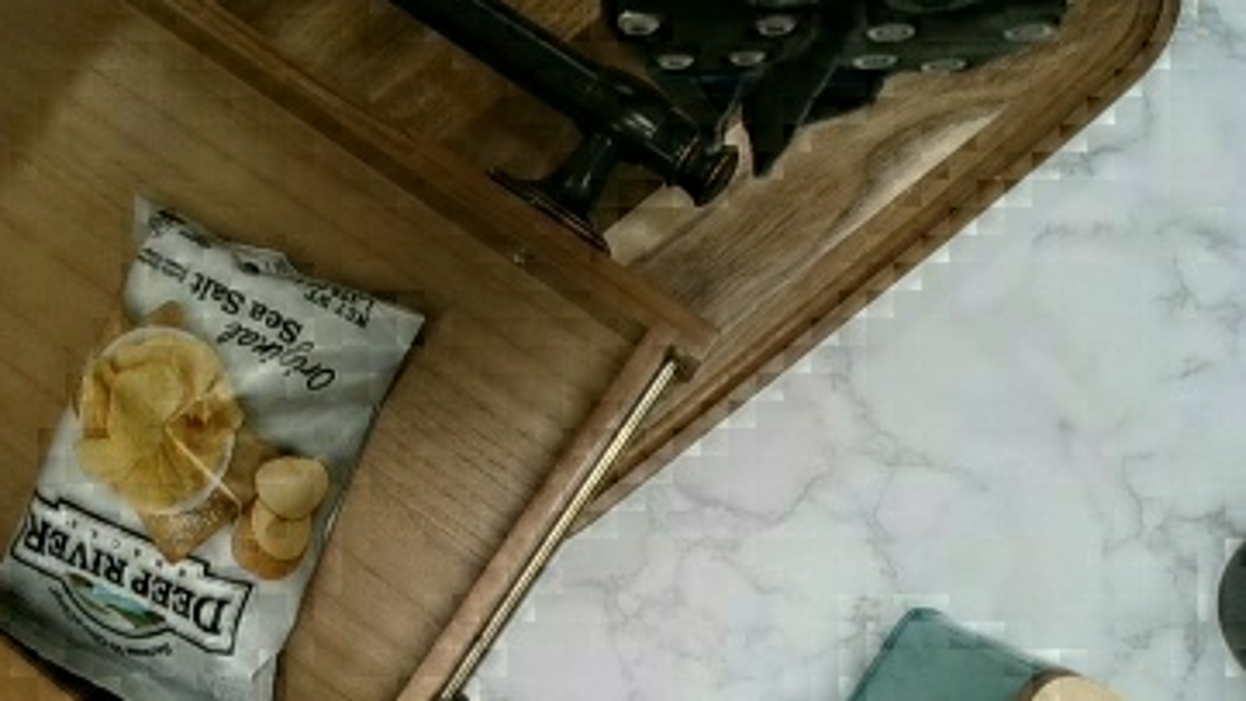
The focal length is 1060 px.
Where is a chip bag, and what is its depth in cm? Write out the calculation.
Location: (153, 574)
Endpoints: (61, 430), (325, 533)
Apparent size = √((325 - 61)² + (533 - 430)²) = 283 px
Actual size ≈ 10.6 cm
Distance from the camera = focal length · actual size / apparent size = 1060 · 10.6 / 283 = 39.7 cm
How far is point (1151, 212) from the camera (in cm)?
43.4
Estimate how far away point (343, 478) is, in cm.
41.4
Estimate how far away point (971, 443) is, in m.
0.44
